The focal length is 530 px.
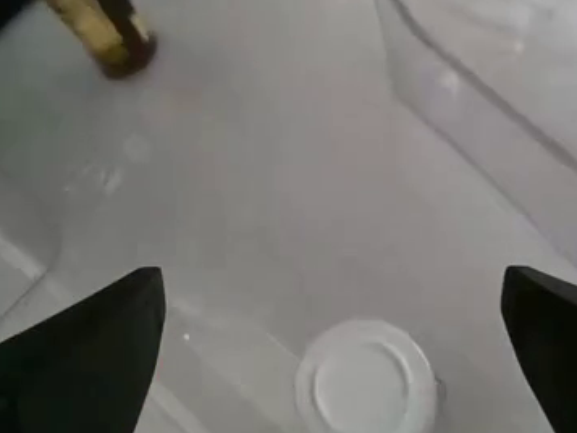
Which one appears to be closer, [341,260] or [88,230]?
[341,260]

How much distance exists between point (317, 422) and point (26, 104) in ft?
1.12

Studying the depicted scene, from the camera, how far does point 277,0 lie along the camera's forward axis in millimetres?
378

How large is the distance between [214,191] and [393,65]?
0.14 metres

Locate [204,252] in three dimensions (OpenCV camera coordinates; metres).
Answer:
(-0.050, 0.021, 0.312)

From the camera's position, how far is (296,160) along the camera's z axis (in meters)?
0.32

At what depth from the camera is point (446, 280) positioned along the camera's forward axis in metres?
0.28

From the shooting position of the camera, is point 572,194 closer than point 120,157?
Yes

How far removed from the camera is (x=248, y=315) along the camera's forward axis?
0.955 ft

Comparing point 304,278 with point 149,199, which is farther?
point 149,199

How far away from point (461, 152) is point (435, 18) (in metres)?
0.10

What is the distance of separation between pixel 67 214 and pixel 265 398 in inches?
7.02

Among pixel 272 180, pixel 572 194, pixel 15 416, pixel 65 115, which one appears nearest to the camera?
pixel 15 416

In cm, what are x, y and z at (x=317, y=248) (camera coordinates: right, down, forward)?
(1.6, 1.8, 29.7)

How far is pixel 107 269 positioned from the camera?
320 millimetres

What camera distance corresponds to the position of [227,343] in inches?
11.32

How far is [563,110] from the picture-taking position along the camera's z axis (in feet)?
0.98

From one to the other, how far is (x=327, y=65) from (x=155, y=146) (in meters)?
0.13

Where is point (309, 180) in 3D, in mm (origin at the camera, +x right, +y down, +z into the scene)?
(13, -22, 315)

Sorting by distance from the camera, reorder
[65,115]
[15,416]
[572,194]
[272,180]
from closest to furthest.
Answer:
1. [15,416]
2. [572,194]
3. [272,180]
4. [65,115]

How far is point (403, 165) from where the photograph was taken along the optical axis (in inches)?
12.05

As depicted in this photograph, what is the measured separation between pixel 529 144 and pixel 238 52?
20.0 centimetres

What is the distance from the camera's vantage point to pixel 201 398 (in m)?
0.28
